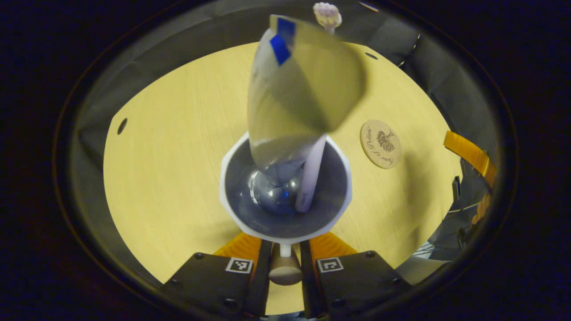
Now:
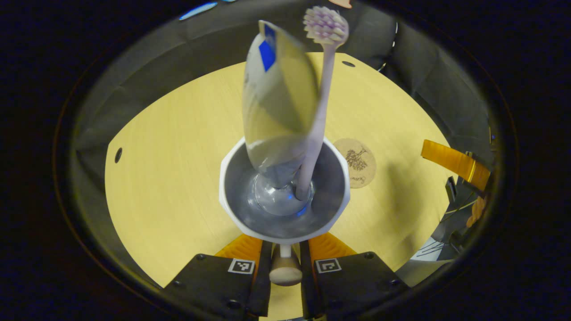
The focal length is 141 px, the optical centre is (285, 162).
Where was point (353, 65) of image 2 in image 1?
[376, 57]
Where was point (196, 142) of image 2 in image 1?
[221, 107]
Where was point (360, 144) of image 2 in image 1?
[388, 127]
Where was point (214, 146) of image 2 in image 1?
[242, 111]
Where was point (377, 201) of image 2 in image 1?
[400, 184]
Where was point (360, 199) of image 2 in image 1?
[387, 179]
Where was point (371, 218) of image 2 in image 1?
[395, 200]
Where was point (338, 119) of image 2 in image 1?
[368, 102]
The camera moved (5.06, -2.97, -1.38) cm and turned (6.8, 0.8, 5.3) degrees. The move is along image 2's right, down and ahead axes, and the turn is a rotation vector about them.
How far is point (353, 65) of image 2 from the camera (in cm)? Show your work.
In image 1: (376, 57)
Lens distortion: too large to triangulate
Estimated depth ≈ 41.9 cm
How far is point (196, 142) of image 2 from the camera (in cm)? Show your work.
In image 1: (221, 107)
Lens distortion: too large to triangulate
Estimated depth ≈ 23.9 cm
